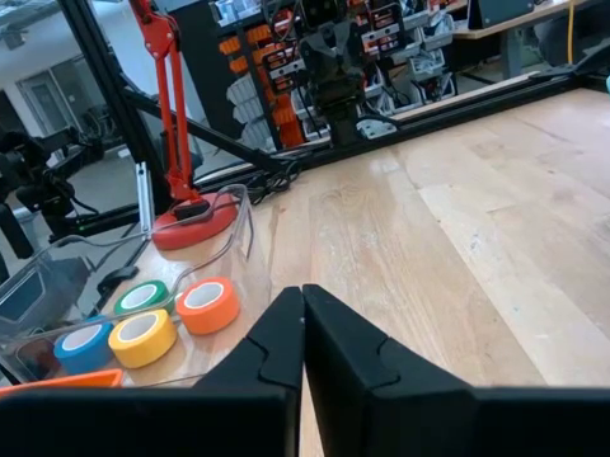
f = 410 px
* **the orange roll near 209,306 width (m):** 0.057
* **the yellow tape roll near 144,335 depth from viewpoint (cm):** 39.0
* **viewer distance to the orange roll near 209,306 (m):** 0.398
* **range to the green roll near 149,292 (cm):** 46.9
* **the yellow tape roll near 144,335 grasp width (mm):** 60
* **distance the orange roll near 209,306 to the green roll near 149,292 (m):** 0.106
